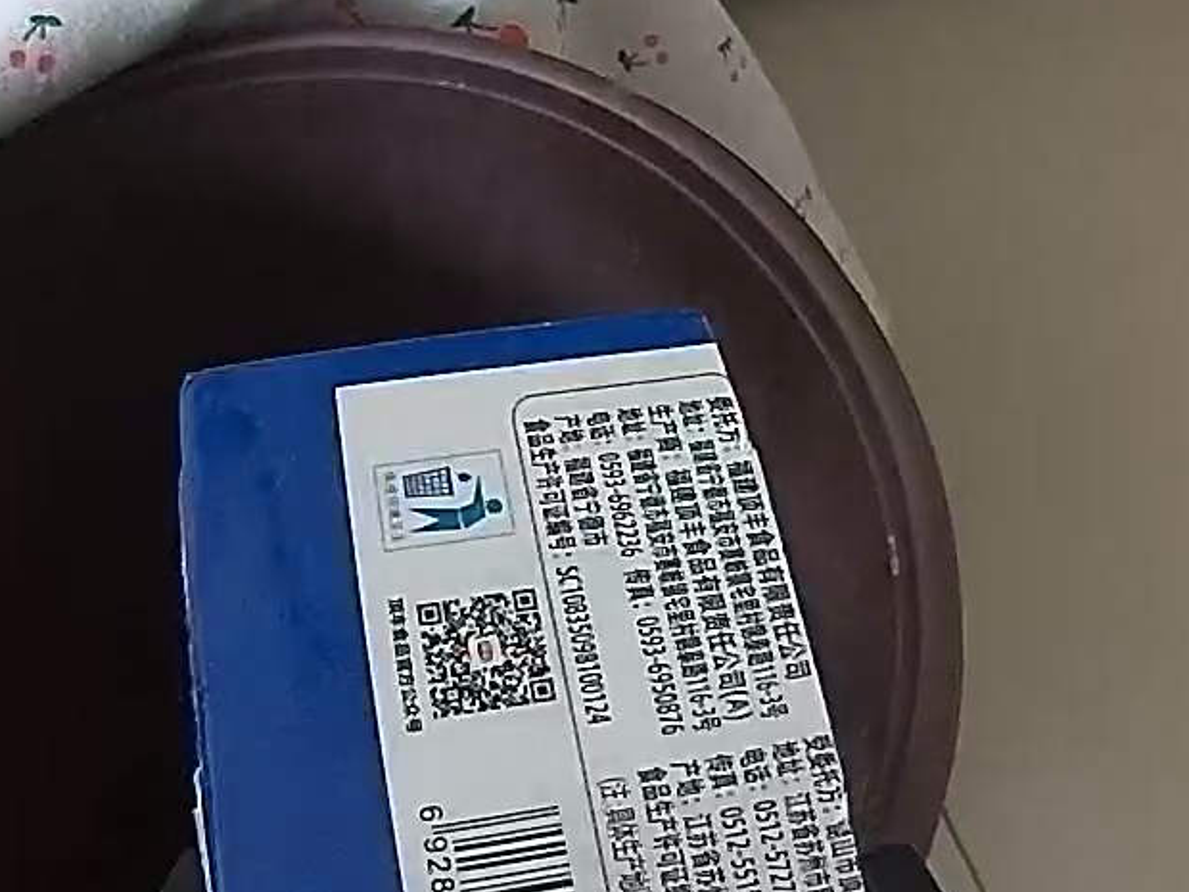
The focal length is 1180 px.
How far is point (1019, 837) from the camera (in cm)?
44.0
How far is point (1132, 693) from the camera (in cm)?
45.4
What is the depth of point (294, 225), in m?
0.28
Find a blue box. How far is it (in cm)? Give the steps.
Pixel: (549, 754)
Opposite edges: (205, 853), (837, 746)
Apparent size = √((837 - 205)² + (853 - 746)²) = 641 px
True size ≈ 5.6 cm
Distance from the camera = focal length · true size / apparent size = 1180 · 5.6 / 641 = 10.3 cm
